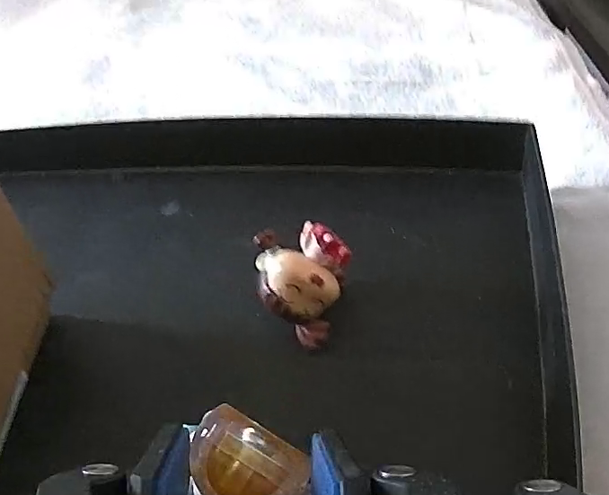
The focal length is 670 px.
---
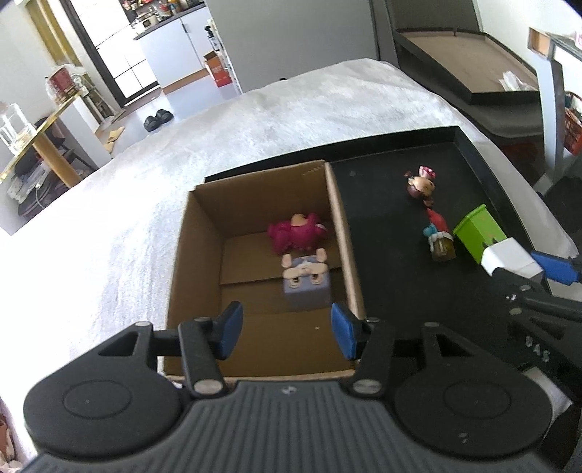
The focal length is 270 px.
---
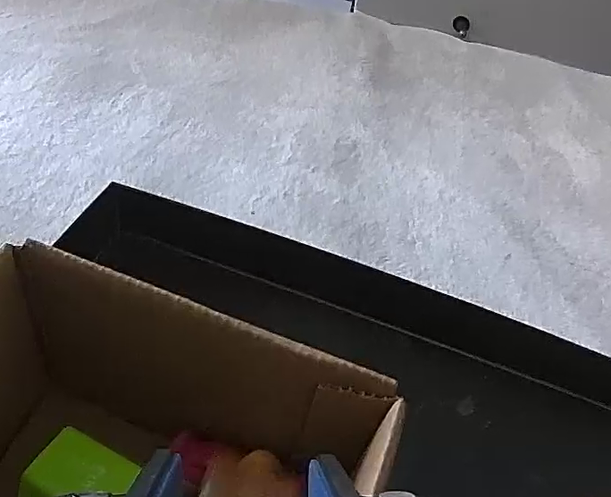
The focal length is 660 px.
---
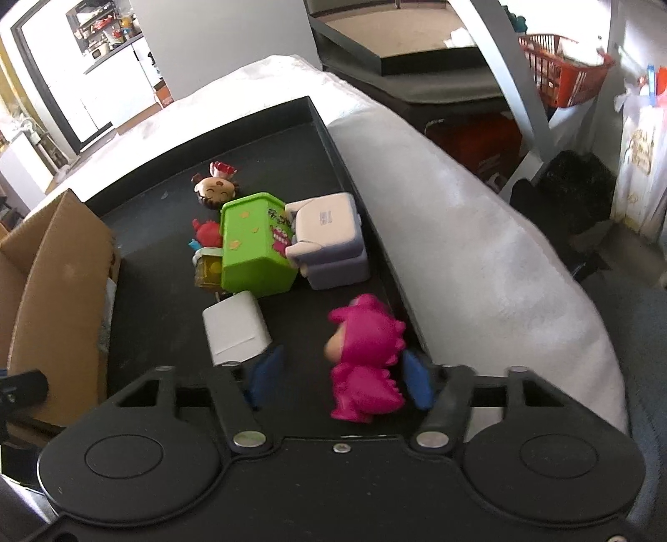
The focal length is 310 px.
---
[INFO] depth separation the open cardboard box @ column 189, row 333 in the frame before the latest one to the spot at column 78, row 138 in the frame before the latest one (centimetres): 21.7
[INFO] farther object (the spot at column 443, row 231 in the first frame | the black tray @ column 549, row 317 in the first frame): spot at column 443, row 231 in the first frame
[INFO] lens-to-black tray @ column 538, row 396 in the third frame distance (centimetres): 31.4
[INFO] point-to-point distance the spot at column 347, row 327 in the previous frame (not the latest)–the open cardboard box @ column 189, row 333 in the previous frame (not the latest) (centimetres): 12.8
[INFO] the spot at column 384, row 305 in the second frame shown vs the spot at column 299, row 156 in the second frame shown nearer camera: spot at column 384, row 305 in the second frame shown
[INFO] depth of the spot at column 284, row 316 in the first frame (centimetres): 26.5
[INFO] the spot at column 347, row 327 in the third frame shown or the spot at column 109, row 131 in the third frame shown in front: spot at column 347, row 327 in the third frame shown
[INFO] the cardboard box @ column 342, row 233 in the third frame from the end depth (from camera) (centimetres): 20.0
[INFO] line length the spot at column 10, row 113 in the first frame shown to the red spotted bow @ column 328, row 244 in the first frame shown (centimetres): 31.2
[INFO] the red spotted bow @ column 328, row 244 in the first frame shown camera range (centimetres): 26.1
